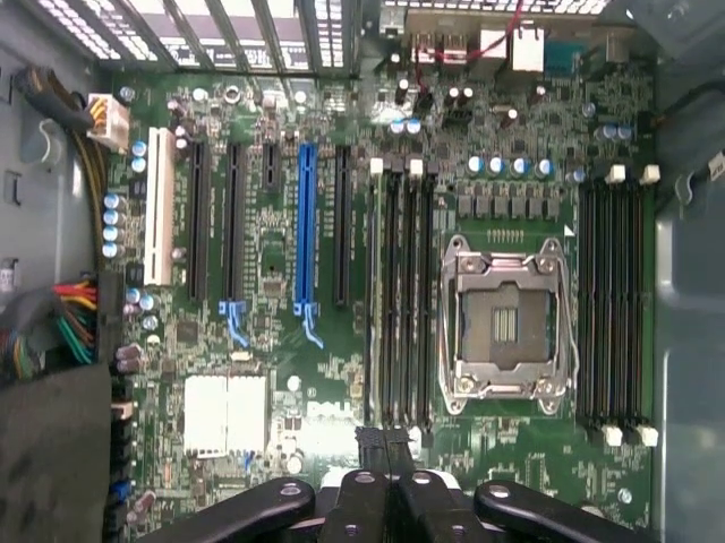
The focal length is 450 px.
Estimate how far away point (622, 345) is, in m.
0.26
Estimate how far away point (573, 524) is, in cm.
8.2
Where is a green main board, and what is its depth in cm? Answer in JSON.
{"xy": [500, 440], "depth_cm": 25.9}
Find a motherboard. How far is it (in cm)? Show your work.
Location: (406, 248)
Edges: (126, 295), (651, 285)
Span in the image = √((651 − 126)² + (295 − 285)²) = 525 px
True span ≈ 30.5 cm
Distance = focal length × true span / span in the image = 450 × 30.5 / 525 = 26.1 cm
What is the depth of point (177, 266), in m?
0.26
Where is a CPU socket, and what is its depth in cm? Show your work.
Location: (504, 319)
Edges: (506, 398), (507, 253)
Span in the image = √((507 − 506)² + (398 − 253)²) = 145 px
True span ≈ 8.3 cm
Distance = focal length × true span / span in the image = 450 × 8.3 / 145 = 25.8 cm
